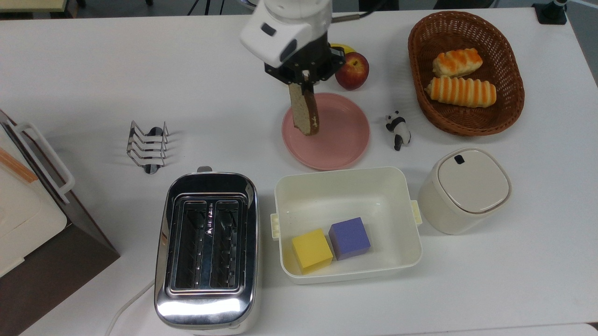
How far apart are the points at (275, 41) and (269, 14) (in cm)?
3.8
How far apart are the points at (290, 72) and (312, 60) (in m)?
0.094
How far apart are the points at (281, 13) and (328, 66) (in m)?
0.177
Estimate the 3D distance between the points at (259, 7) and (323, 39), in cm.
10.1
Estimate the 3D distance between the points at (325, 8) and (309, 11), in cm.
2.5
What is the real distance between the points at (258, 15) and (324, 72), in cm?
17.6
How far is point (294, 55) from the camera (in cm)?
59.1
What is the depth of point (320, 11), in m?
0.515
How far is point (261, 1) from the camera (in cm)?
53.8
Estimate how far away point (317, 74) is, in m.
0.689
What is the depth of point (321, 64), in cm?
65.3
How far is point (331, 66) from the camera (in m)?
0.665
